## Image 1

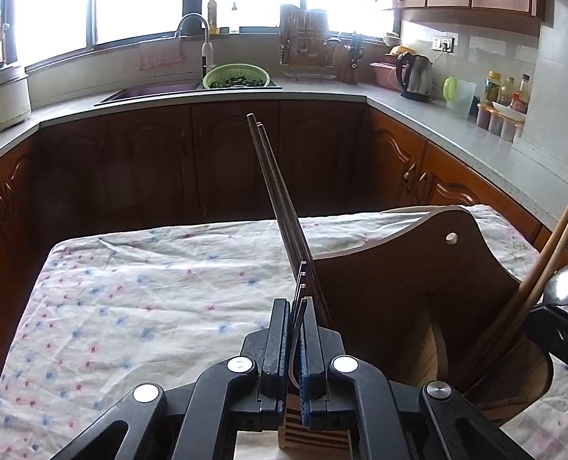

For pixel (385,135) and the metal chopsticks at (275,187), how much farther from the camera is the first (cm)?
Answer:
About 90.5 cm
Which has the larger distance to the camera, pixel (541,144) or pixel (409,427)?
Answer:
Pixel (541,144)
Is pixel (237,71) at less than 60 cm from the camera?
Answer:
No
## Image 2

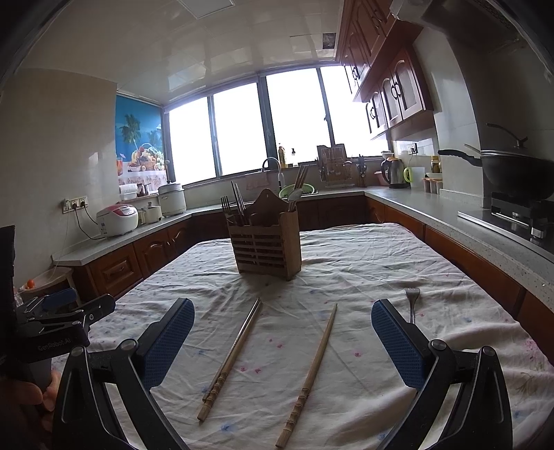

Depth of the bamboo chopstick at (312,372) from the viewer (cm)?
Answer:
About 19.7 cm
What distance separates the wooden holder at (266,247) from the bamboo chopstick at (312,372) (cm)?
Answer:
About 28.1 cm
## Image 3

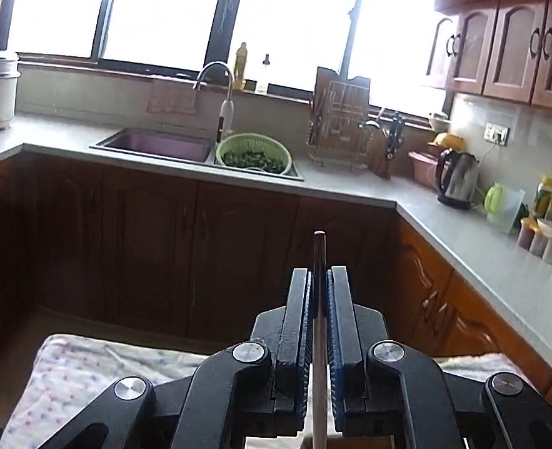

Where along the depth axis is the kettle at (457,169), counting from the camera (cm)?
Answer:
About 141.9 cm
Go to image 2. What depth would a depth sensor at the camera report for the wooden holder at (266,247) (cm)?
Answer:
About 44.0 cm
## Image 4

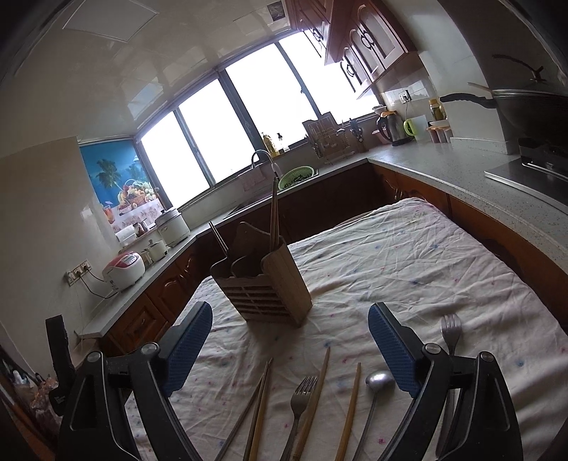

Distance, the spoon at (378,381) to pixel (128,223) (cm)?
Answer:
About 232.7 cm
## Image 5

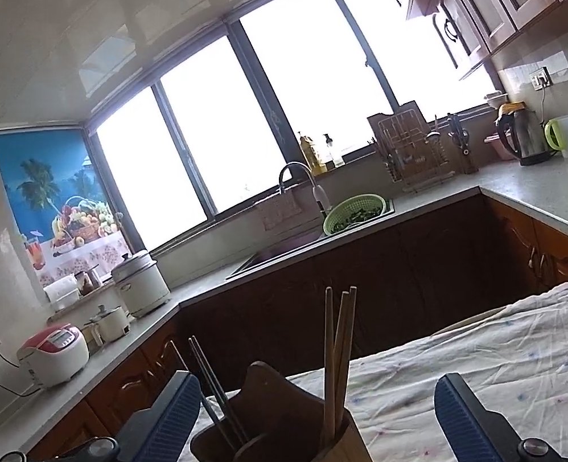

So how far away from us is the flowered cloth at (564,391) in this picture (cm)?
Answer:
About 25.4 cm
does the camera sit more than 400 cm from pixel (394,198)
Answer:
No
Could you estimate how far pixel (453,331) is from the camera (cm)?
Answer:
About 47.8 cm
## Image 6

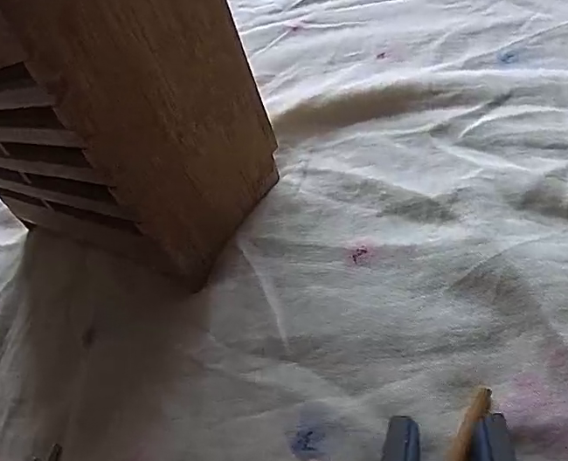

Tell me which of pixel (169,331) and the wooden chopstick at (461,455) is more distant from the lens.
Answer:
Pixel (169,331)
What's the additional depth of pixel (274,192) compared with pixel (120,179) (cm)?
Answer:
About 4.9 cm
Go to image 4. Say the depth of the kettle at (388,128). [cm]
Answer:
About 122.7 cm
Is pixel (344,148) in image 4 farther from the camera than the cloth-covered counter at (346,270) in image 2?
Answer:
Yes
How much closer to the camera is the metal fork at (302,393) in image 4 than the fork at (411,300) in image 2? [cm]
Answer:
5.1 cm
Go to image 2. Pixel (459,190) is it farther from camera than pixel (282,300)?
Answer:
Yes
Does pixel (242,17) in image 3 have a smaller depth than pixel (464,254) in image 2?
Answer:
No
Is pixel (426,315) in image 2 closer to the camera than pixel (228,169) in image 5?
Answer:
Yes
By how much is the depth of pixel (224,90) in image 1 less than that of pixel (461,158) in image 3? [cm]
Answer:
29.4 cm
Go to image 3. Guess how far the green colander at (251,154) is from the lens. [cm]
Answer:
About 158.8 cm
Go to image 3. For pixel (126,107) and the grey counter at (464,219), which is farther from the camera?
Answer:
Pixel (126,107)
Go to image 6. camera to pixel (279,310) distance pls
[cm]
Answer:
About 16.4 cm
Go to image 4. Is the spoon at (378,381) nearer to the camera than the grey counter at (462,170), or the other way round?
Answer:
The spoon
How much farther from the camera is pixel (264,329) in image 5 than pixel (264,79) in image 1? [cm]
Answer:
25.5 cm
